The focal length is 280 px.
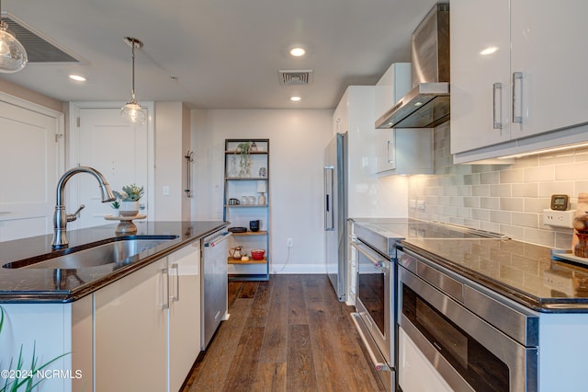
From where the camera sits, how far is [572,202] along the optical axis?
1225 mm

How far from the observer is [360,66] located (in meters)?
2.67

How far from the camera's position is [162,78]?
294cm

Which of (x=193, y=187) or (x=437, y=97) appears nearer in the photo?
(x=437, y=97)

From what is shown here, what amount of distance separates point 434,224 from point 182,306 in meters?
1.94

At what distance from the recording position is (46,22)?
1969 millimetres

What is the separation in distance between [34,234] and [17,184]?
609 millimetres

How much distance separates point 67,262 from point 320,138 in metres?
3.26

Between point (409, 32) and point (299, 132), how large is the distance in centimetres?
208

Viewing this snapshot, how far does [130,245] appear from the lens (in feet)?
5.68

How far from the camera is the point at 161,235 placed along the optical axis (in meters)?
1.76

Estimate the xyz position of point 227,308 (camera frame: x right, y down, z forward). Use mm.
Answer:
(-635, 1073, 2658)

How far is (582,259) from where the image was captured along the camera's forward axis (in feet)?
3.23

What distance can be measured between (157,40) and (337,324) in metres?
2.79

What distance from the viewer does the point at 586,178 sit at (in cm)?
116

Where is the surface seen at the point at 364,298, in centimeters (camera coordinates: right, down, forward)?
(53, 78, 212)

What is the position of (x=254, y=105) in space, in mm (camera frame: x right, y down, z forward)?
(-535, -1240, 3822)

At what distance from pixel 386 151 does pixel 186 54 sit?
1.95 meters

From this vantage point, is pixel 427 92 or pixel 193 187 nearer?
pixel 427 92

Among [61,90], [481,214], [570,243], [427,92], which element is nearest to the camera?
[570,243]

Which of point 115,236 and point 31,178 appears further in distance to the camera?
point 31,178

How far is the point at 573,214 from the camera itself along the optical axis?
1189mm

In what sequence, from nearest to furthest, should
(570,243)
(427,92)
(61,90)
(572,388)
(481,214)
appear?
1. (572,388)
2. (570,243)
3. (427,92)
4. (481,214)
5. (61,90)
